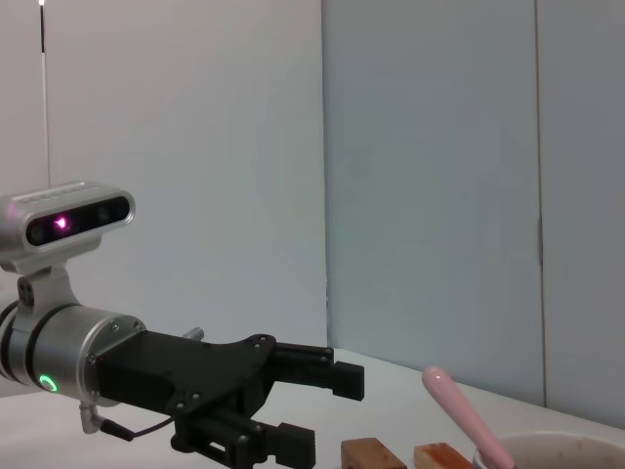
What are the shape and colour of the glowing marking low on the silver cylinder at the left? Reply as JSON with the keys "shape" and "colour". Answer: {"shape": "ring", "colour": "green"}
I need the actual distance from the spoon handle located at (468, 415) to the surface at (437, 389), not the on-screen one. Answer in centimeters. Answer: 1.9 centimetres
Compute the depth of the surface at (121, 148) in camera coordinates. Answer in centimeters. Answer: 80.0 centimetres
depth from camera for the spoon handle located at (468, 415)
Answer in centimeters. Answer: 29.1 centimetres
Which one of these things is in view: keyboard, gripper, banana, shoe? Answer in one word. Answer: Gripper
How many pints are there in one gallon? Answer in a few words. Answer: Eight pints
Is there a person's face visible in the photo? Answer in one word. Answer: No
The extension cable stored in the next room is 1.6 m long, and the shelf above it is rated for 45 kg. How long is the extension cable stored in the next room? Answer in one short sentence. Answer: The extension cable is 1.6 m long.
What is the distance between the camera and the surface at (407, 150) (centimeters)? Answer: 79.8 centimetres
